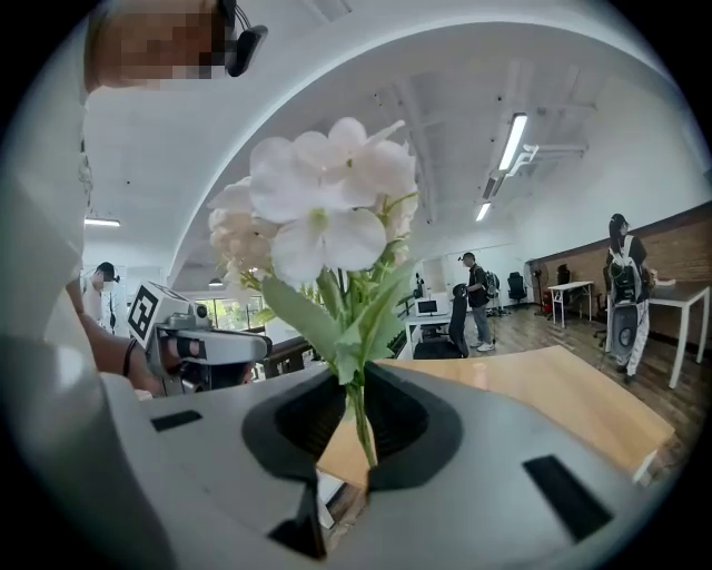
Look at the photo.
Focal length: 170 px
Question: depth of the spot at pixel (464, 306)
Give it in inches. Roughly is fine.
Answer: Its depth is about 58 in.

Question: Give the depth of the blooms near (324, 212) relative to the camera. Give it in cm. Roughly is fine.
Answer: About 8 cm.

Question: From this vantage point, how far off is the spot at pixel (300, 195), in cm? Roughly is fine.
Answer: I'd say 8 cm.

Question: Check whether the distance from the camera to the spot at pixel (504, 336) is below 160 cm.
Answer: No.

